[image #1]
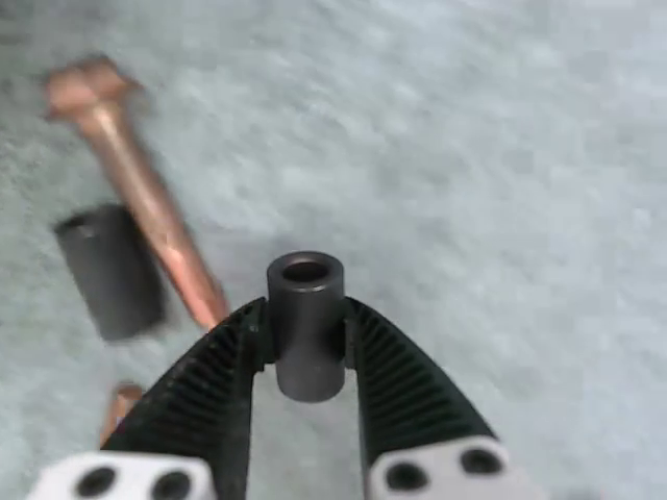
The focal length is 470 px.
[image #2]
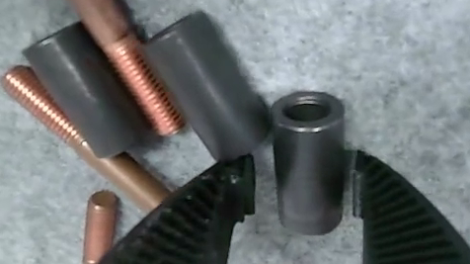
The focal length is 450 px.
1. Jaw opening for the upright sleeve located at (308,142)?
Roughly 0.020 metres
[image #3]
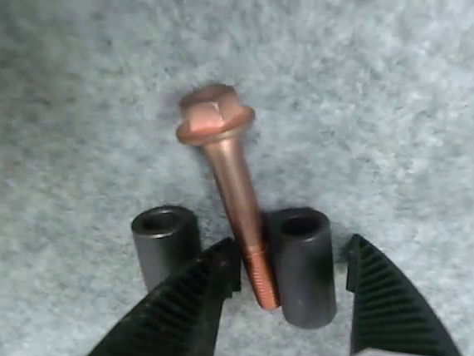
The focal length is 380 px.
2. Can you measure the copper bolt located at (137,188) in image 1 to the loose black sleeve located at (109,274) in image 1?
Roughly 0.023 metres
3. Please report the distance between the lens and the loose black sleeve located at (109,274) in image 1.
Roughly 0.121 metres
